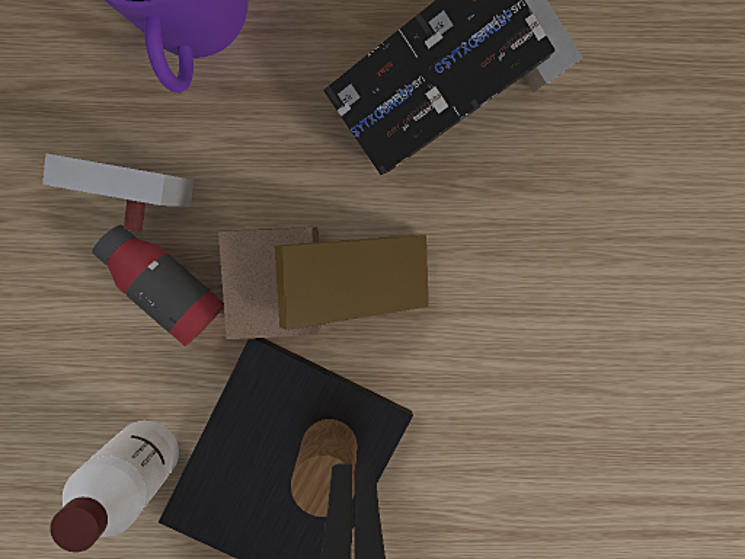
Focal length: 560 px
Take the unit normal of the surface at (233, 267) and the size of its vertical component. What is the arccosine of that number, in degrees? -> 0
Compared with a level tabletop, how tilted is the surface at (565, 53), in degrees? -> 0
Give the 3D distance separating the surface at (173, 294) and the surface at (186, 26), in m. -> 0.183
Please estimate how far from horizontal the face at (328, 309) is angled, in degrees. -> 33
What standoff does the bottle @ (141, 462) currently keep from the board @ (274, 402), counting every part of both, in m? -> 0.009
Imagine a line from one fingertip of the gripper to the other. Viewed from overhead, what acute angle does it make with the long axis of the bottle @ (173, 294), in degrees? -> 42
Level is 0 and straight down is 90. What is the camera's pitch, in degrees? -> 83
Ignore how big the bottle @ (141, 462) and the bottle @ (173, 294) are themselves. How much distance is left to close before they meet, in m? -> 0.078
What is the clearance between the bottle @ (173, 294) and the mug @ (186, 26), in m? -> 0.108
